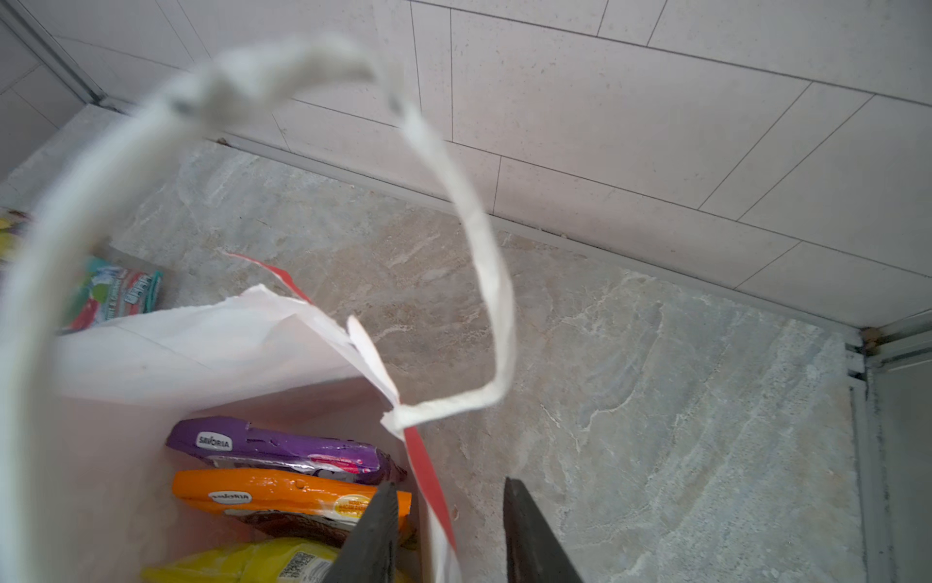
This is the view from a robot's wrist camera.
- Pulling the purple packet near (x=221, y=440) toward the side edge of the photo it's farthest from: right or left?
- Right
- Because of the orange packet near (x=292, y=505), which side of the frame is the risky lane, left or right?
- Left
